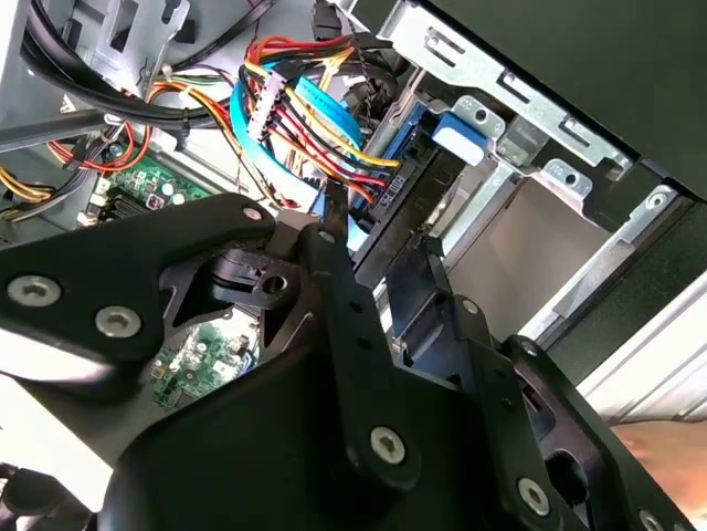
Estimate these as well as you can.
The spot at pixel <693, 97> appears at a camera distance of five inches.
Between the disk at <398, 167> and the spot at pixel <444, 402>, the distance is three inches.
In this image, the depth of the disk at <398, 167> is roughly six inches.
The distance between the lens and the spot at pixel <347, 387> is three inches.
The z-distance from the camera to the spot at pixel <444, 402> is three inches.
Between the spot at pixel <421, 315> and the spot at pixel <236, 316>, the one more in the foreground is the spot at pixel <421, 315>.
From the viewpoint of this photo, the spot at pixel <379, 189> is six inches away.
